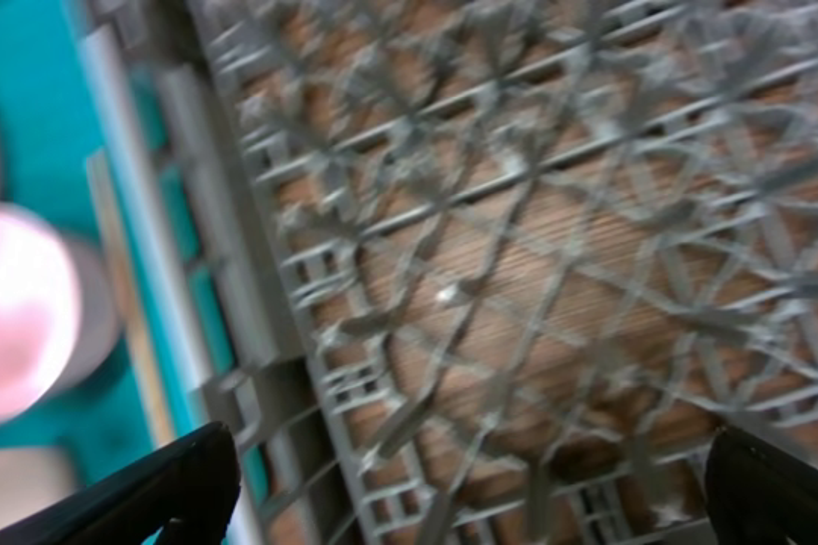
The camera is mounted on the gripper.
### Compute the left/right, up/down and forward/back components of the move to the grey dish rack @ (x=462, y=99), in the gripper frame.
5 mm to the left, 44 mm up and 218 mm forward

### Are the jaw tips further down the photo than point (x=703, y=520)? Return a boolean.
false

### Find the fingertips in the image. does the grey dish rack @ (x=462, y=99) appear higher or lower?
higher

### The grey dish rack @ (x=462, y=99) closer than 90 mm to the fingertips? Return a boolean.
false

